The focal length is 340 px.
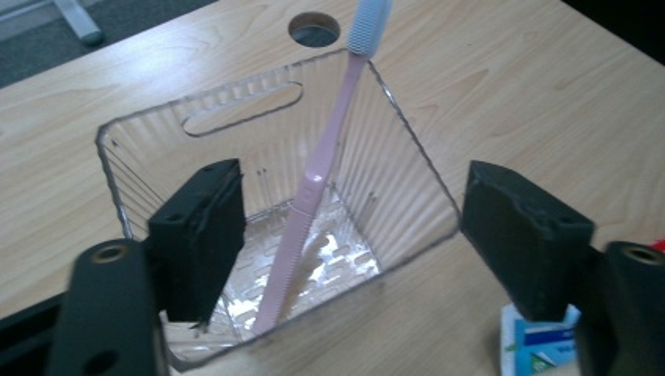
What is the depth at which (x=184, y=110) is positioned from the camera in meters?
0.133

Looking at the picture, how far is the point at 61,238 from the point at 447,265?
0.826 ft

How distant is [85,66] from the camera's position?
28.0cm

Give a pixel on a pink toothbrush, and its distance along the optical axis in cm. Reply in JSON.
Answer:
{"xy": [314, 188], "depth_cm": 15.9}

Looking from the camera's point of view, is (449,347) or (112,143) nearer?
(112,143)

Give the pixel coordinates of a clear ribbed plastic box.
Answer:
(416,149)

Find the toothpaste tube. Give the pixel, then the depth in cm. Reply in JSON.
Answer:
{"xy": [534, 345], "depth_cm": 18.8}

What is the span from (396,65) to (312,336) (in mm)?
235

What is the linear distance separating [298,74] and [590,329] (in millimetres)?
128

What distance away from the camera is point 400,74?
0.990ft

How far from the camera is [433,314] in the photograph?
213mm

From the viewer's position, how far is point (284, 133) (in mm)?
173

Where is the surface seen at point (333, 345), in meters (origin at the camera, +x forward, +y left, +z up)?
(0.201, 0.000, -0.093)

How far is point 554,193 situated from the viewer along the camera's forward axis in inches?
10.17

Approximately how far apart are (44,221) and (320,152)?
0.197 metres

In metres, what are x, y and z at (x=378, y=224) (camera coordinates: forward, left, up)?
(0.201, -0.027, -0.021)

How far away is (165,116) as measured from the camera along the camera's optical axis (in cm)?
13.0

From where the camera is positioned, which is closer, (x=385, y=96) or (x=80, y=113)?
(x=385, y=96)

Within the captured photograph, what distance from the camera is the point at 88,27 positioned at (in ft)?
3.511
